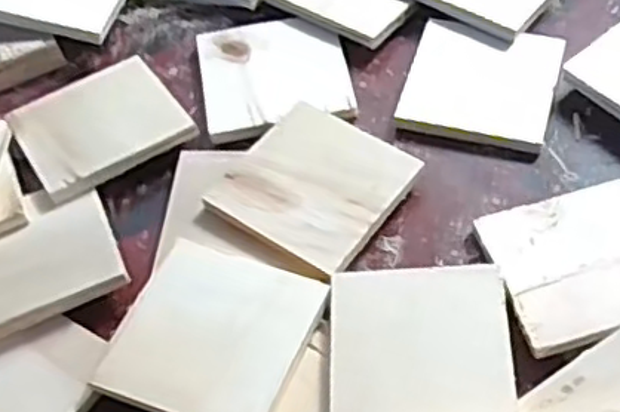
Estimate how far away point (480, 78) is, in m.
0.529
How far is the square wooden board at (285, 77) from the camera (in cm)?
54.0
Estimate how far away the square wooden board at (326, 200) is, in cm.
48.1
